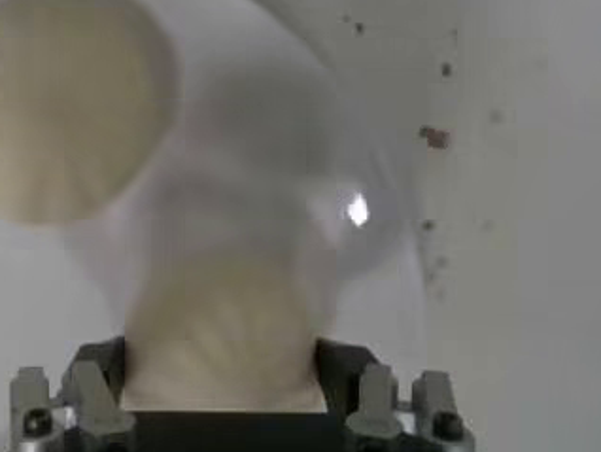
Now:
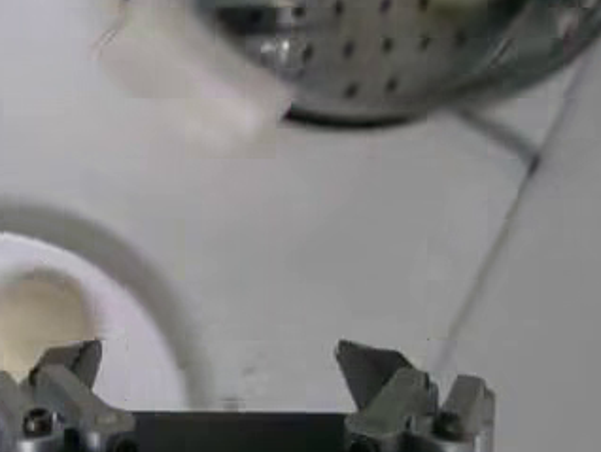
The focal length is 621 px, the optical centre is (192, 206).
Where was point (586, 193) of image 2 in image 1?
out of view
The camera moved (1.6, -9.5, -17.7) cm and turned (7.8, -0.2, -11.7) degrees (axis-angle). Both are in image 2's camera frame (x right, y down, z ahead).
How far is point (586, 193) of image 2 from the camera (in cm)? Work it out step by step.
Same point in image 1: out of view, so can't triangulate
Depth ≈ 48.6 cm
